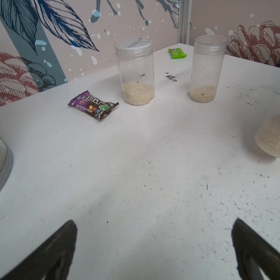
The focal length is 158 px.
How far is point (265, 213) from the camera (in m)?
0.202
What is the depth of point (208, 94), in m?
0.370
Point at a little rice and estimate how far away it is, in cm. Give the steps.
Pixel: (137, 93)
Edges: (122, 93), (154, 93)
Apparent size = 154 − 122 = 32 px
True size ≈ 7.6 cm
Distance = focal length × true size ÷ apparent size = 158 × 7.6 ÷ 32 = 37.5 cm
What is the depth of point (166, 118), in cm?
34.8
